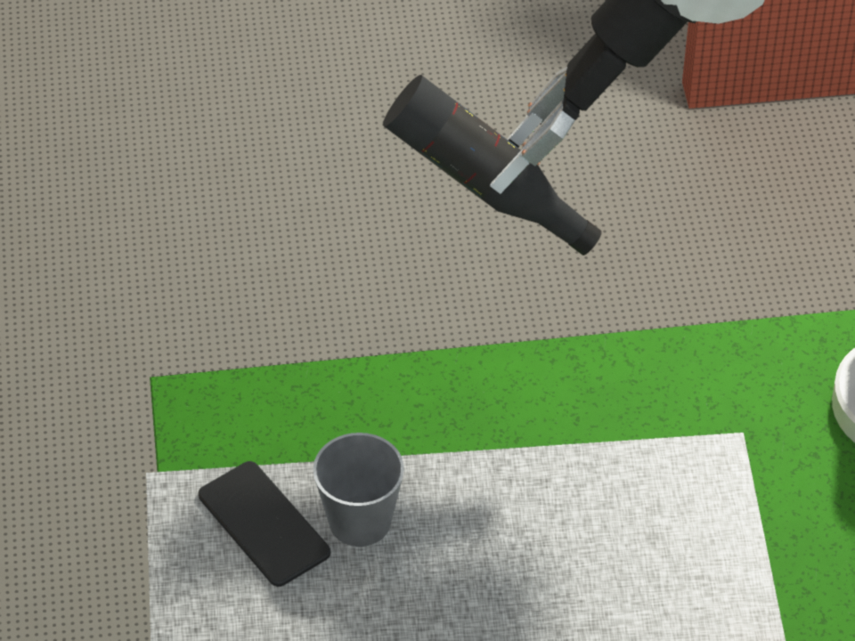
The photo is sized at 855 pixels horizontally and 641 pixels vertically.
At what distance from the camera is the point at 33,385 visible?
370.4cm

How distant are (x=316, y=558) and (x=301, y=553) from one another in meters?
0.016

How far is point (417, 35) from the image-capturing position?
413.7cm

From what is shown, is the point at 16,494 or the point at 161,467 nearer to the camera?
the point at 161,467

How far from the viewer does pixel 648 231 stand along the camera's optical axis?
12.749ft

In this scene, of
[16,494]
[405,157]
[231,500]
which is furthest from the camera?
[405,157]

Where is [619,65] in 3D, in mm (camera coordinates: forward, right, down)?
(2496, 174, -232)

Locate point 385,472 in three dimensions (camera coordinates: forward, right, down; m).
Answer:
(2.670, -0.041, 0.148)

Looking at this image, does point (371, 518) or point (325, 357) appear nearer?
point (371, 518)

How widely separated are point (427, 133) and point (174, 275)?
1.326 m

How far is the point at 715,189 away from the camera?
12.919 ft

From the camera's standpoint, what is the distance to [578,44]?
4125 millimetres

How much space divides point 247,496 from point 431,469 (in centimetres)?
18.6

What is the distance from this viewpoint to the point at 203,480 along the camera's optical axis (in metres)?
2.723

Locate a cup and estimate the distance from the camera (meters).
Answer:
(359, 486), 2.698 meters

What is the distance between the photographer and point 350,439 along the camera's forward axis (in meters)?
2.654

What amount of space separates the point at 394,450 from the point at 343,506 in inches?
3.10

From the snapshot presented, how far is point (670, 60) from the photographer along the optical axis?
4104mm
